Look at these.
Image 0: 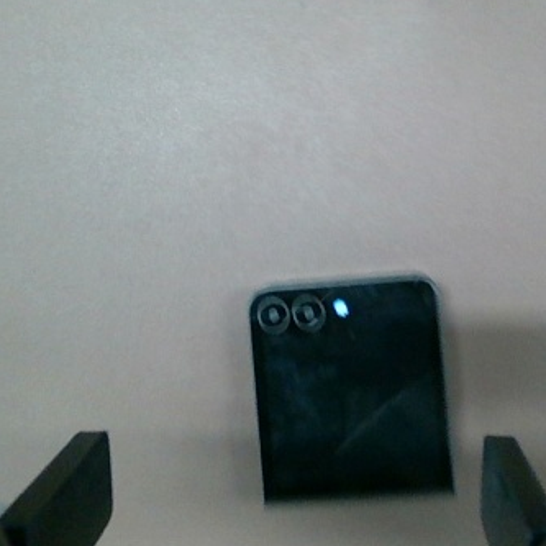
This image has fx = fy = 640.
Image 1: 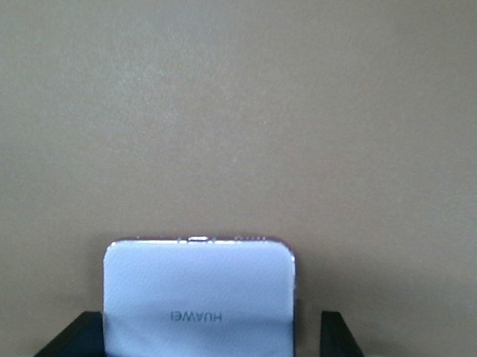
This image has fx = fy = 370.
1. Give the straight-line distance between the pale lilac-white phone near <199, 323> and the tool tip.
2.2 cm
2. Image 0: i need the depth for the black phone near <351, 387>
23.8 cm
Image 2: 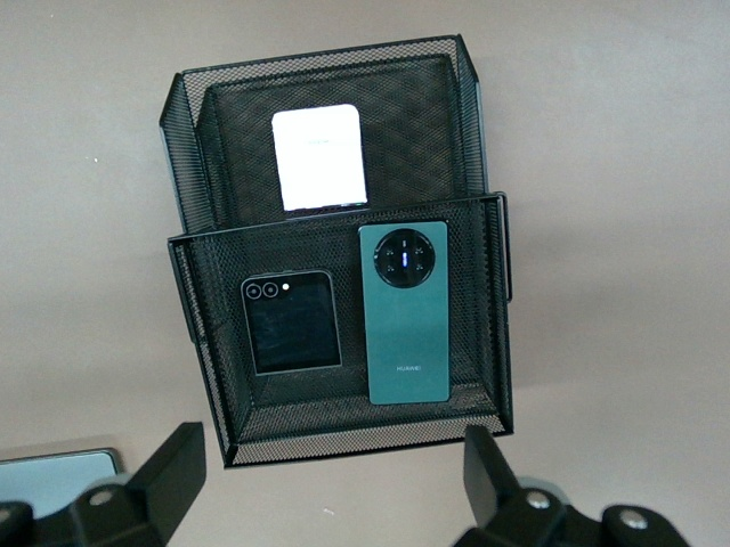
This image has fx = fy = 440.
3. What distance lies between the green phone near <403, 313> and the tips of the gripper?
19.8 cm
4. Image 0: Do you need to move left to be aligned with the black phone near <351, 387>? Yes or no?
no
